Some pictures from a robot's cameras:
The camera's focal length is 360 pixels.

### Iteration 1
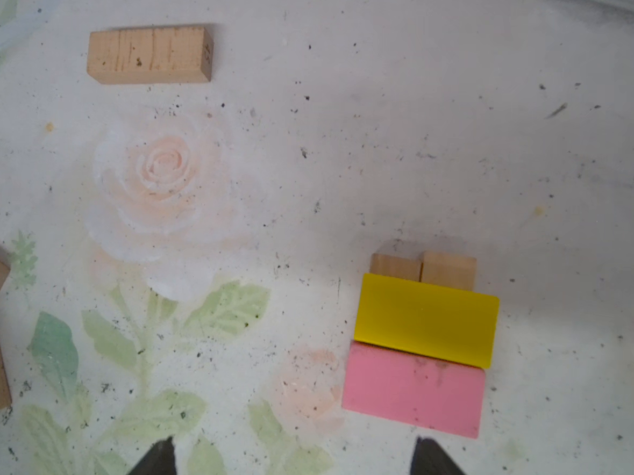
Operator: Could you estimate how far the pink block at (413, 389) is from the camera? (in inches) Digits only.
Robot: 6
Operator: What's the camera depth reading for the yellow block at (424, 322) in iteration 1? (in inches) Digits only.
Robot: 7

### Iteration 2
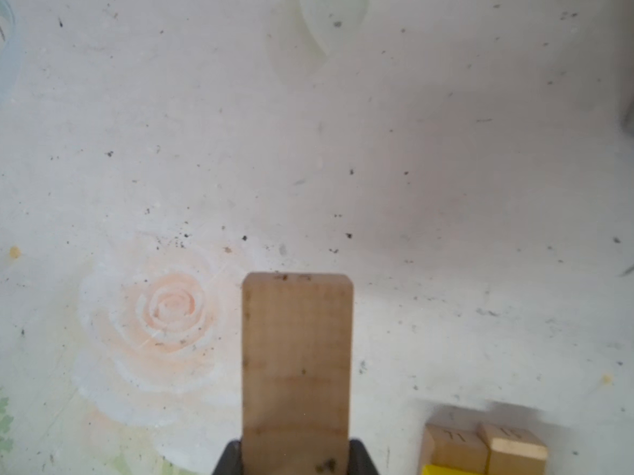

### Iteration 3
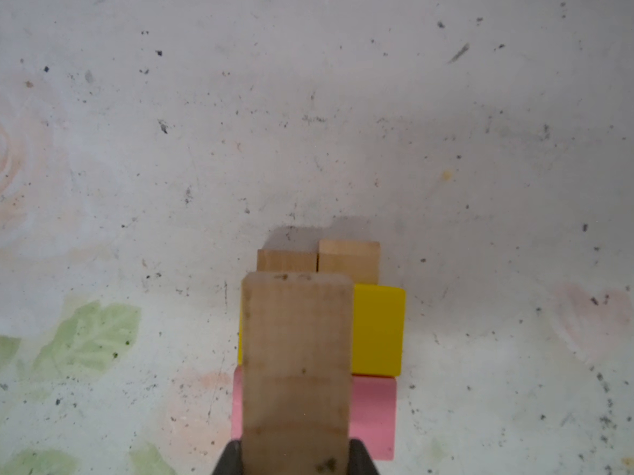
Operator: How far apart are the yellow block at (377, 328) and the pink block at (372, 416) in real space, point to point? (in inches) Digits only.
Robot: 1
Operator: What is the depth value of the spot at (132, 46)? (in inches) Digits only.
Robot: 6
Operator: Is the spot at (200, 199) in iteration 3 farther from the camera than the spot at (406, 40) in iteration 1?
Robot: nope
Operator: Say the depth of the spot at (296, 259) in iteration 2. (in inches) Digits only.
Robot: 7
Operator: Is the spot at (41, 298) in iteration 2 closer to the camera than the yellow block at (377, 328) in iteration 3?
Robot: nope
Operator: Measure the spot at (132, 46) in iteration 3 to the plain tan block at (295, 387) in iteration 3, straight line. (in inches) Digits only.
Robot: 6
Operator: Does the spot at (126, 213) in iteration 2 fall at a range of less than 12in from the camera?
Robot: yep
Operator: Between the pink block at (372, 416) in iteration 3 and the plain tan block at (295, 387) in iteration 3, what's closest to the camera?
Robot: plain tan block
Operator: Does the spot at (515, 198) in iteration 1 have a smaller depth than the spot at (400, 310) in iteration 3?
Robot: nope
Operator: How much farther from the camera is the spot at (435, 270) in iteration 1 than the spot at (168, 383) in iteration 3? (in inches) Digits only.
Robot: 1
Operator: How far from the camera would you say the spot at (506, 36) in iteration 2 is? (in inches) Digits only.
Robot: 7
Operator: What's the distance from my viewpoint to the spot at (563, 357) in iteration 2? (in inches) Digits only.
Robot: 7
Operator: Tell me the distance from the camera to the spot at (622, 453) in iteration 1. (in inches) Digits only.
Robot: 7
